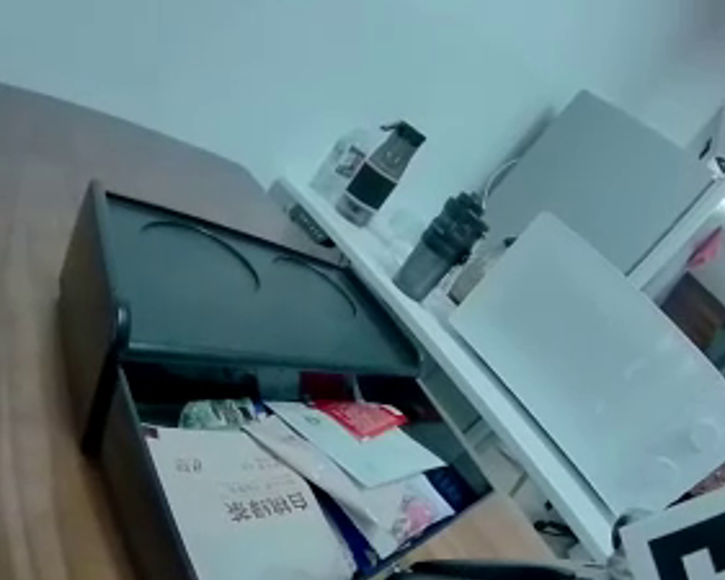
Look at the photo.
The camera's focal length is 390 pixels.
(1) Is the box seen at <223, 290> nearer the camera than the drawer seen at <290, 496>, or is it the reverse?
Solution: the drawer
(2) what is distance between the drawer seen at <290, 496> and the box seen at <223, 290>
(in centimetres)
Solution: approximately 12.8 cm
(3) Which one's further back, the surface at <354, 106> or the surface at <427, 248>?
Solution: the surface at <354, 106>
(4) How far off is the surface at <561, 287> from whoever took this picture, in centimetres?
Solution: approximately 56.3 cm
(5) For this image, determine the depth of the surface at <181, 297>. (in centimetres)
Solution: approximately 19.9 cm
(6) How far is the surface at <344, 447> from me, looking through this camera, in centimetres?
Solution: approximately 23.5 cm
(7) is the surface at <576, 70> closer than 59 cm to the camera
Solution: nope
